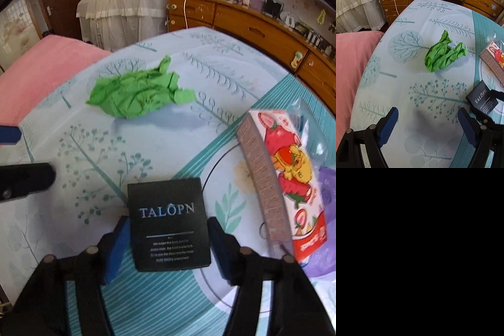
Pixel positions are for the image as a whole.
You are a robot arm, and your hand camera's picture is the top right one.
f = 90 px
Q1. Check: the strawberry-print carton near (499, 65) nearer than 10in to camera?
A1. Yes

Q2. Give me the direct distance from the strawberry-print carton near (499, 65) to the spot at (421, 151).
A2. From the strawberry-print carton near (499, 65) to the spot at (421, 151) it is 10.0in.

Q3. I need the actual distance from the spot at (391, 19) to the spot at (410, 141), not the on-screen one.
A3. The direct distance between the spot at (391, 19) and the spot at (410, 141) works out to 47.8in.

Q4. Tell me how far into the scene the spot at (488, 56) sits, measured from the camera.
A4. The spot at (488, 56) is at a depth of 6.3in.

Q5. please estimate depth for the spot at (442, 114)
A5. From the lens, the spot at (442, 114) is about 6.3in away.

